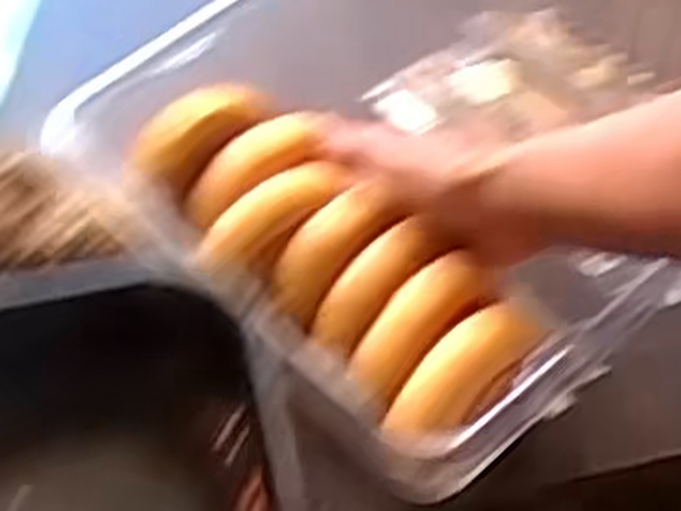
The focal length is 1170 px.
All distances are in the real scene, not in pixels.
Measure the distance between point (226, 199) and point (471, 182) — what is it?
153mm

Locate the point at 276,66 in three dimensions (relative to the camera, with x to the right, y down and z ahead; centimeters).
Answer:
(-4.7, -14.1, 88.8)

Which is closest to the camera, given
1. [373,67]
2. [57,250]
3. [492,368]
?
[492,368]

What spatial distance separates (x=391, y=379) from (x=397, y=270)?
0.201 feet

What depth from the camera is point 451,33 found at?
850 millimetres

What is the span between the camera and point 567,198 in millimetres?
522

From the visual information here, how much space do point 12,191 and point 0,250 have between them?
0.133 ft

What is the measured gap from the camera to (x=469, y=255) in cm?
60.1

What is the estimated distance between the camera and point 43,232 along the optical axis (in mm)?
698

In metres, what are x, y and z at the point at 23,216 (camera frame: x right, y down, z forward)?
(-0.185, -0.022, 0.701)

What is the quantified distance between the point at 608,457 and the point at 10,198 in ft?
1.248

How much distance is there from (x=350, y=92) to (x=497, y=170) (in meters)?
0.389

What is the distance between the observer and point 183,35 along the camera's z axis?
66.9cm

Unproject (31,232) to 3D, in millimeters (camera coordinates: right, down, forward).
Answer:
(-179, -13, 698)

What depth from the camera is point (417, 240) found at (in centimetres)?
60.9

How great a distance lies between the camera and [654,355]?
67.3cm

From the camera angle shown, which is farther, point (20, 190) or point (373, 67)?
point (373, 67)

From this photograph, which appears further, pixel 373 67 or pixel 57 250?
pixel 373 67

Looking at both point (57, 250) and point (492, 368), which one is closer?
point (492, 368)

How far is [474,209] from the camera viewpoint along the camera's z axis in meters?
0.576

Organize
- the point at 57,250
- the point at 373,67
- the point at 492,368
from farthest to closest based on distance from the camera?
the point at 373,67 > the point at 57,250 > the point at 492,368

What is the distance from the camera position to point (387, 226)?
0.613 m

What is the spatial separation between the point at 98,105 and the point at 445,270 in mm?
213
